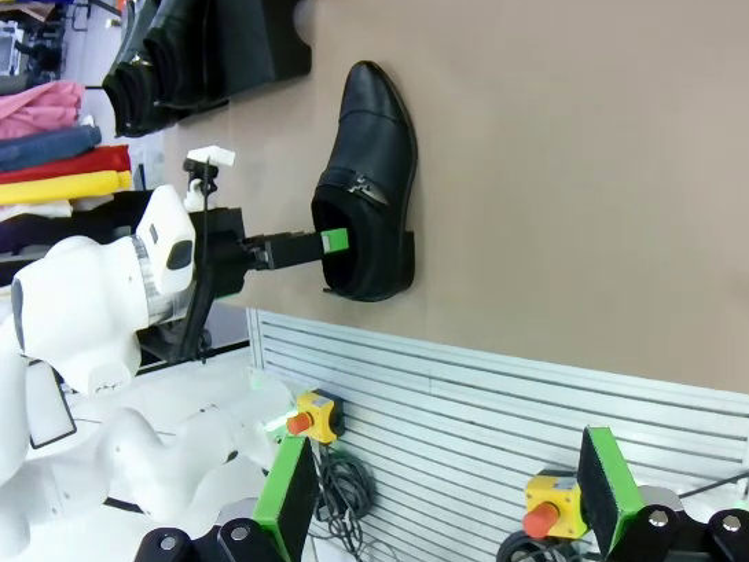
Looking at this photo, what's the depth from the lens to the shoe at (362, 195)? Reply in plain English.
50 cm.

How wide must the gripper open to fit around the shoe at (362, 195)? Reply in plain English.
Something like 10 cm.

